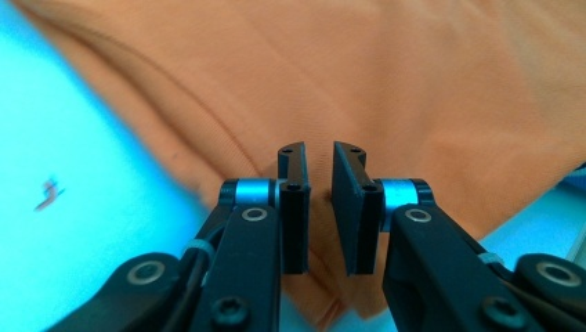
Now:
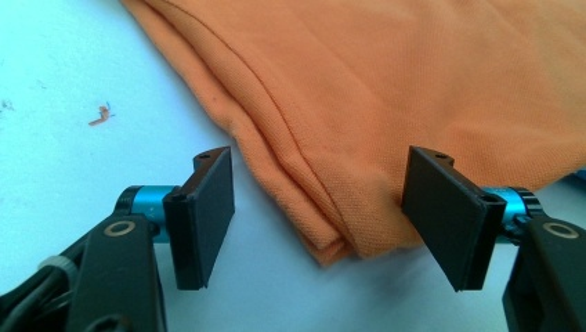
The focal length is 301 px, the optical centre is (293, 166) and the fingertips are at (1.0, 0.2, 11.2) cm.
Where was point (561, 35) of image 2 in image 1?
[530, 8]
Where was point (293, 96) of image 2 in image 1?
[263, 136]
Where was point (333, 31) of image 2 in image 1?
[295, 38]
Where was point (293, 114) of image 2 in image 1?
[267, 163]
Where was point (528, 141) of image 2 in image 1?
[506, 150]
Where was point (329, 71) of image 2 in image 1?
[297, 93]
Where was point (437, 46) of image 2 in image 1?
[408, 43]
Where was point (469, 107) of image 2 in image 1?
[444, 113]
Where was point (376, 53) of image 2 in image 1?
[345, 59]
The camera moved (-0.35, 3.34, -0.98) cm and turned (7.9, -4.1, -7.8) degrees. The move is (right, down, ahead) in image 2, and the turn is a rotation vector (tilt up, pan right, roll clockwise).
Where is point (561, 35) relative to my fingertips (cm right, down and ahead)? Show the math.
Same point in image 1: (530, 8)
Lens distortion: small
Corrected for the turn = (530, 8) rotated by (-7.9, 4.1, 7.8) degrees = (570, 84)
Disparity in y = 84 - 35 = 49 px
Pixels from centre = 84 - 166 = -82 px
Depth = (focal length * move down - pixels from centre * move ahead) / disparity = (301 * 3.34 - (-82) * (-0.98)) / 49 = (1005.34 - 80.36) / 49 = 924.98 / 49 = 18.9 cm
Right of the camera: about 17.0 cm
Down from the camera: about -8.3 cm
Offset = (right, down, depth) - fingertips = (17.0, -8.3, 18.9) - (1.0, 0.2, 11.2) = (16.0, -8.5, 7.7) cm
Between the fingers? no
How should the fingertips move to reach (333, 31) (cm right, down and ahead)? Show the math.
Same point in image 1: (295, 38)
Lens distortion: small
Corrected for the turn = (295, 38) rotated by (-7.9, 4.1, 7.8) degrees = (330, 87)
Disparity in y = 87 - 31 = 56 px
Pixels from centre = 87 - 166 = -79 px
Depth = (focal length * move down - pixels from centre * move ahead) / disparity = (301 * 3.34 - (-79) * (-0.98)) / 56 = (1005.34 - 77.42) / 56 = 927.92 / 56 = 16.6 cm
Right of the camera = (x - centre x) * depth / focal length = (333 - 293) * 16.6 / 301 = 2.2 cm
Down from the camera = (y - centre y) * depth / focal length = (31 - 166) * 16.6 / 301 = -7.4 cm
Offset = (right, down, depth) - fingertips = (2.2, -7.4, 16.6) - (1.0, 0.2, 11.2) = (1.2, -7.6, 5.4) cm
Between the fingers? no
